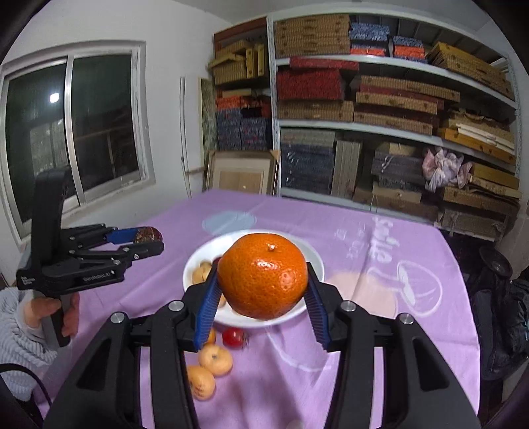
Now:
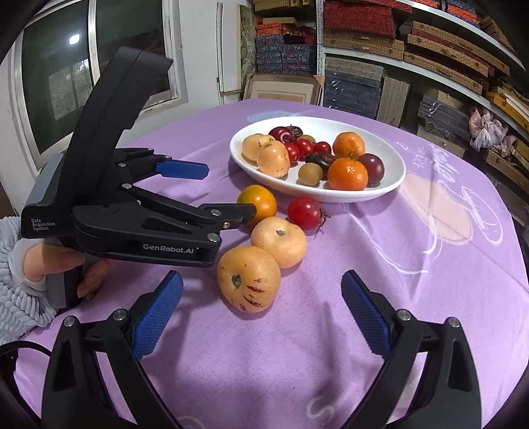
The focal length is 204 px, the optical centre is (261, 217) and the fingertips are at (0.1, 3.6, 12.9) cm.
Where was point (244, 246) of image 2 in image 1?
[194, 366]
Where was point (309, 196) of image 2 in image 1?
[236, 327]
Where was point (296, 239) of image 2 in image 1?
[223, 360]
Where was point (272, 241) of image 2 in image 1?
[209, 361]
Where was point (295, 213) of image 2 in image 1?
[226, 339]
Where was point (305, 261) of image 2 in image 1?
[234, 368]
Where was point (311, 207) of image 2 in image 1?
[236, 335]
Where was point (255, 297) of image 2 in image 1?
[200, 392]
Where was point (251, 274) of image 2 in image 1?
[196, 382]
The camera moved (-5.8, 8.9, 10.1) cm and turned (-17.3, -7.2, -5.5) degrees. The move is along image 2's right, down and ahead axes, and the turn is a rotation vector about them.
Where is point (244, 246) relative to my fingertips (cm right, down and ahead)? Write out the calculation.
Match in image 1: (194, 366)
Lens distortion: too large to triangulate
Depth ≈ 13.7 cm
Right of the camera = (x − centre x) × depth ÷ focal length = (244 − 261) × 13.7 ÷ 204 = -1.1 cm
Down from the camera = (y − centre y) × depth ÷ focal length = (246 − 217) × 13.7 ÷ 204 = 1.9 cm
Offset = (right, down, depth) − fingertips = (-1.1, 1.9, 13.7) − (0.1, 3.6, 12.9) = (-1.2, -1.7, 0.8) cm
Is that point where the fingertips would close? maybe
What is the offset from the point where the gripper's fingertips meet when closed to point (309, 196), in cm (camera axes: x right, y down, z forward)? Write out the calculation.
Match in image 1: (236, 327)
Lens distortion: too large to triangulate
Depth ≈ 19.3 cm
Right of the camera ≈ 4.7 cm
Down from the camera ≈ -2.0 cm
Offset = (right, down, depth) − fingertips = (4.7, -2.0, 19.3) − (0.1, 3.6, 12.9) = (4.6, -5.6, 6.4) cm
Is that point where the fingertips would close? no
